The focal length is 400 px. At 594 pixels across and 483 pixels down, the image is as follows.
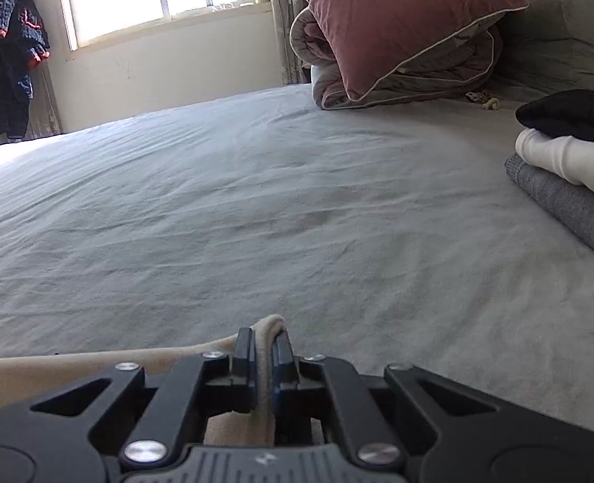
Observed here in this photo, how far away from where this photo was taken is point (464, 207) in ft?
1.163

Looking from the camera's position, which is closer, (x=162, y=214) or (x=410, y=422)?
(x=410, y=422)

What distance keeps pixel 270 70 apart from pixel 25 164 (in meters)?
1.712

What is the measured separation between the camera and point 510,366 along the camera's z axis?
179mm

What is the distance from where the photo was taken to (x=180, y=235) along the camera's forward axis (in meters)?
0.381

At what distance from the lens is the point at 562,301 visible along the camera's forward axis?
217 mm

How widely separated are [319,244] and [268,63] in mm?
2269

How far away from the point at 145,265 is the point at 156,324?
97mm

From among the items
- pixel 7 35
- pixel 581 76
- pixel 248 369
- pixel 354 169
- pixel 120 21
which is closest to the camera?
pixel 248 369

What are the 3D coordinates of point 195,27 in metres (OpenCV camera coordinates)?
(-0.612, -1.351, 2.199)

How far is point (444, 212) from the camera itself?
0.350 metres

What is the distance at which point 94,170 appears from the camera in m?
0.712

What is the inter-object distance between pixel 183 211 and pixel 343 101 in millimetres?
573

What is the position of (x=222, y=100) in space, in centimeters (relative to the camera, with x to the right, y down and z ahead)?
(-26.0, -50.5, 135.2)

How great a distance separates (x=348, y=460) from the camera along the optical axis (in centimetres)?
5.7

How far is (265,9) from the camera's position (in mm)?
2174

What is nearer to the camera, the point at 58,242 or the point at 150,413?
the point at 150,413

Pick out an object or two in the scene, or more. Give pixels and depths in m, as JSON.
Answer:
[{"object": "rolled quilt", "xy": [331, 89], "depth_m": 0.888}]
